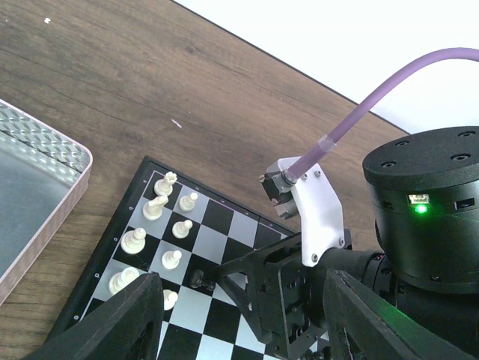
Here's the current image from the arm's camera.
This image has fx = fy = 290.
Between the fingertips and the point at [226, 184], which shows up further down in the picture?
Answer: the fingertips
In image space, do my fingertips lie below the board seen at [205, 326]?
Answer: no
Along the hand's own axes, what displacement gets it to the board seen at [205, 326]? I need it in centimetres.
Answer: left by 3.3 cm / down by 14.9 cm / forward by 10.6 cm
